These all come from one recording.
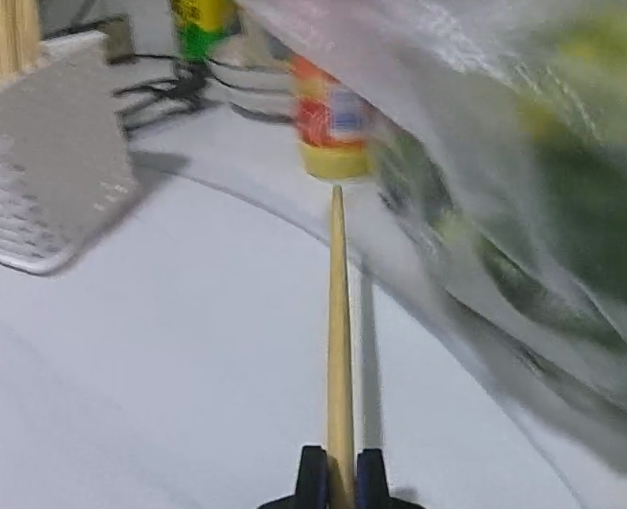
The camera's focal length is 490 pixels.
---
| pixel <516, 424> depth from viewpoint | 0.17 meters |
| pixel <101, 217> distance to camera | 0.28 meters |
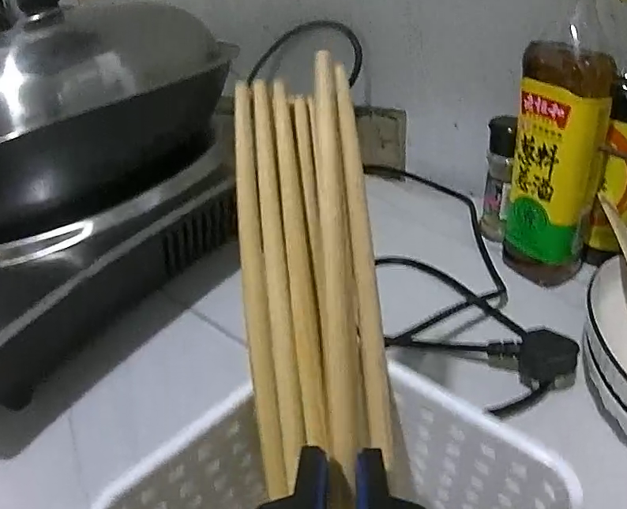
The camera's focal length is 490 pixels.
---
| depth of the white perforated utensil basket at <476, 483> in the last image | 0.13 meters |
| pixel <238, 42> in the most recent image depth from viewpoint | 0.56 meters |
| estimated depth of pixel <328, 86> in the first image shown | 0.27 meters |
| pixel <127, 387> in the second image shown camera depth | 0.30 meters |
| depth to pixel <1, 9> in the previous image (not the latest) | 0.26 meters |
